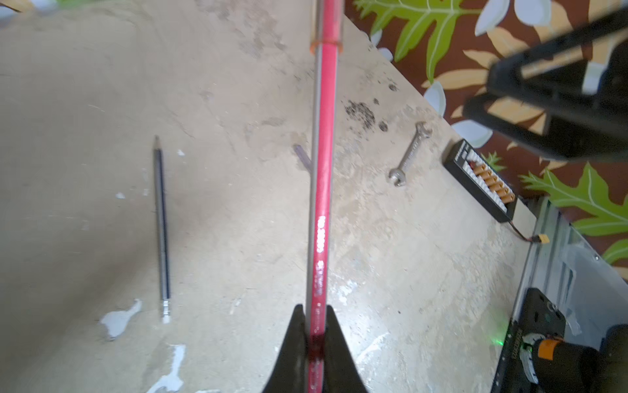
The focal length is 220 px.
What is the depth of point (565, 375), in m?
0.27
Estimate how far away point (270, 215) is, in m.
0.27
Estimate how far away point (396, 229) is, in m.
0.32
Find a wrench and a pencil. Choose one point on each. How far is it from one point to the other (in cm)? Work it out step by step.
Wrench: at (397, 172), depth ≈ 34.8 cm
Pencil: at (158, 154), depth ≈ 24.9 cm
Gap across the image ≈ 31.0 cm
Depth gap = 34.8 - 24.9 = 9.9 cm
Straight-line distance = √(gap across the image² + depth gap²) = √(31.0² + 9.9²) = 32.5 cm
